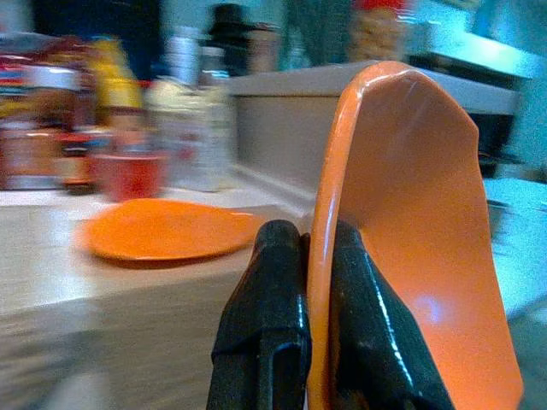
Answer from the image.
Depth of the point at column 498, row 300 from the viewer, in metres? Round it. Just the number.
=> 0.17
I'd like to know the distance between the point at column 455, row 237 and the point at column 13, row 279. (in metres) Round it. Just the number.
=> 0.34
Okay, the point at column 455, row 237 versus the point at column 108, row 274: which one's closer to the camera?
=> point at column 455, row 237
